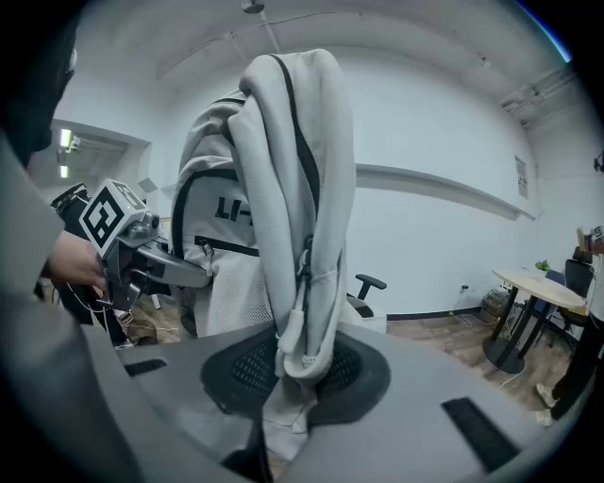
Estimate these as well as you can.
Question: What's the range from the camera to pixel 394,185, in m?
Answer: 1.043 m.

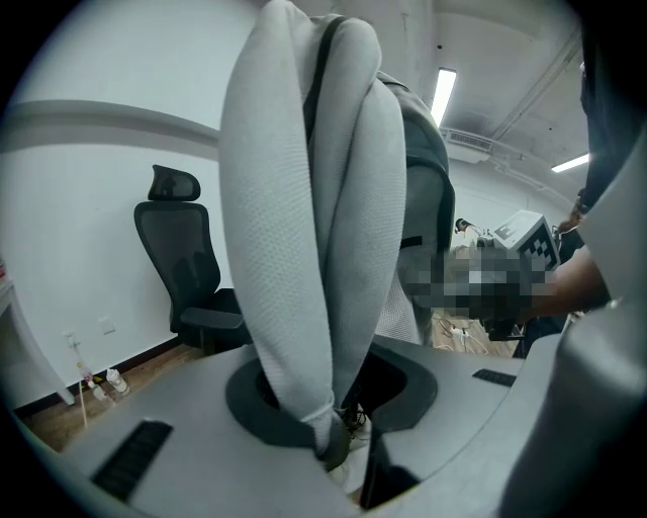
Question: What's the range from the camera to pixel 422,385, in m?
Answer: 0.046 m.

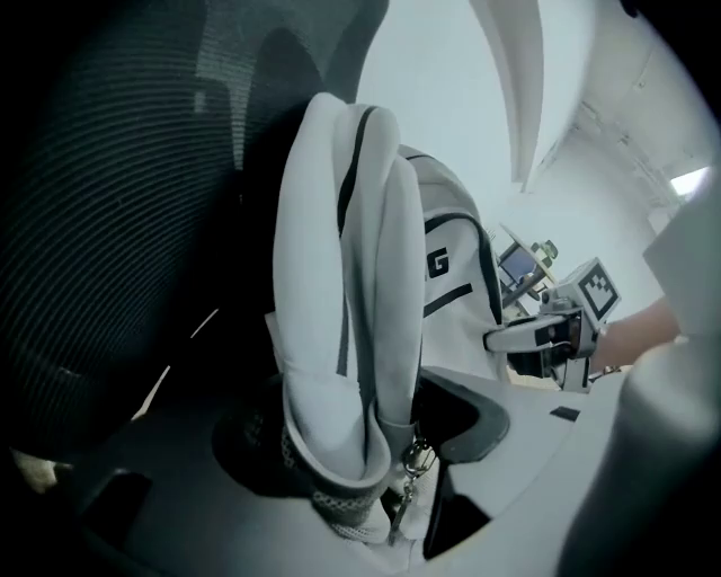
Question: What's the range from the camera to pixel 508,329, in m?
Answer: 0.166 m.

